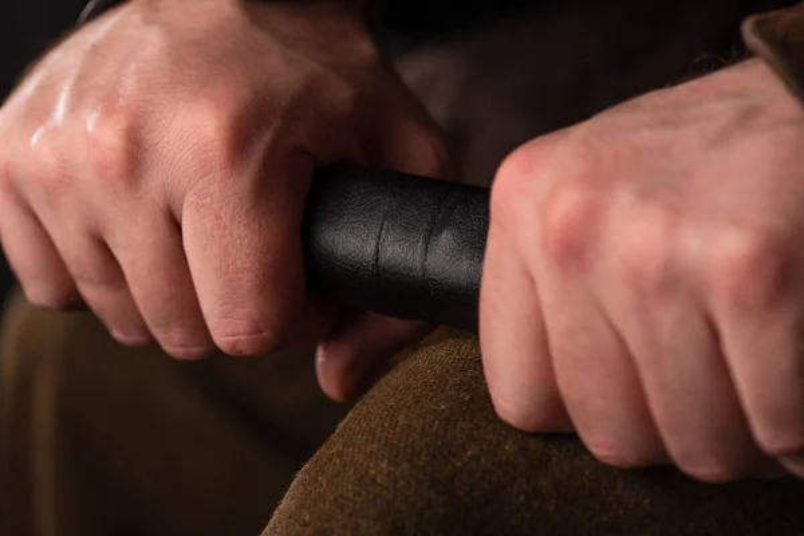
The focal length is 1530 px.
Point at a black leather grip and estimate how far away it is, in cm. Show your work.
Pixel: (397, 244)
Edges: (307, 216), (481, 270)
Size in the image = sqrt((481 - 307)^2 + (270 - 216)^2) = 182 px
Physical size ≈ 4.4 cm
Depth = focal length * physical size / size in the image = 1530 * 4.4 / 182 = 37.0 cm
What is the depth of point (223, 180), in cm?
39.5
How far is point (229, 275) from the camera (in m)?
0.40
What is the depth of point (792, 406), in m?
0.29
